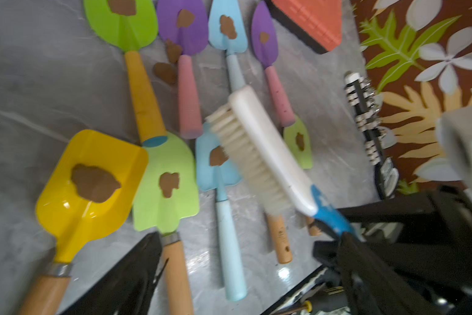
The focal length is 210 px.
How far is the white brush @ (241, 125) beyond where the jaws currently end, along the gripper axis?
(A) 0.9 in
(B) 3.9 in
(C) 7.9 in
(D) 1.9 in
(D)
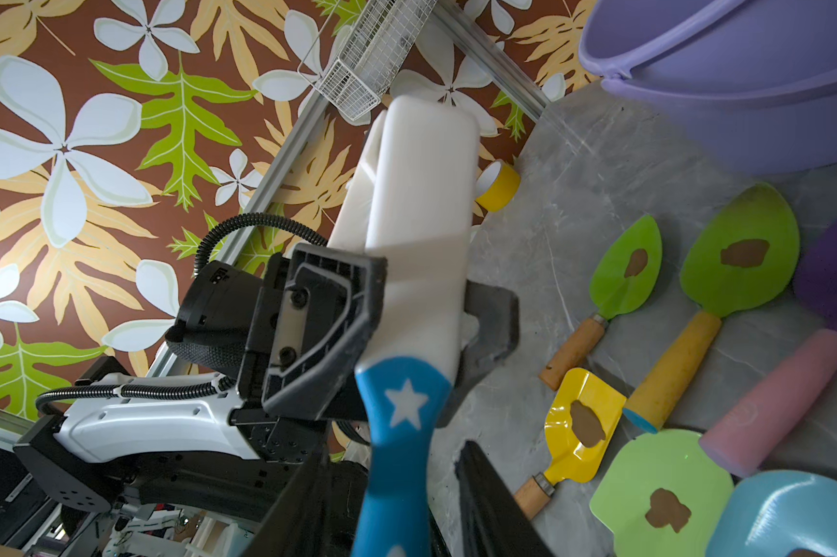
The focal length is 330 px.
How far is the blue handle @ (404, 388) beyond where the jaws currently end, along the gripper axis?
0.4 in
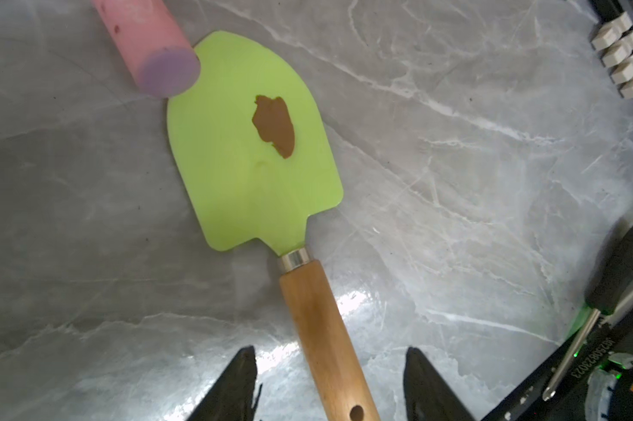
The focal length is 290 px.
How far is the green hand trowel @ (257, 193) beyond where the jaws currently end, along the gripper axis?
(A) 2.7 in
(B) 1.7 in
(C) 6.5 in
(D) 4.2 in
(A)
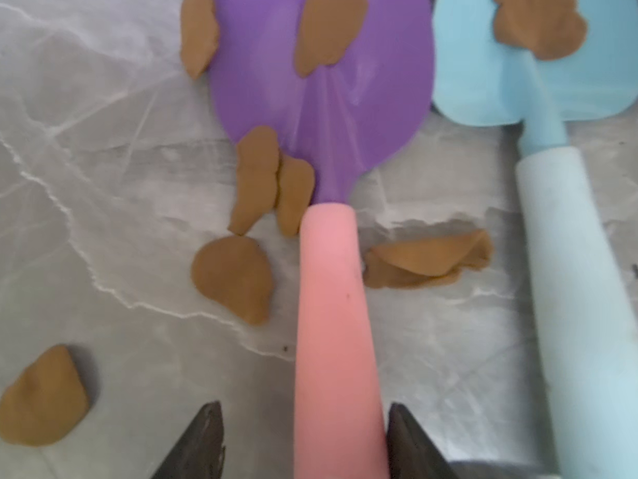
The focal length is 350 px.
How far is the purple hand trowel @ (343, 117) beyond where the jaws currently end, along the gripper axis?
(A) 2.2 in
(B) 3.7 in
(A)
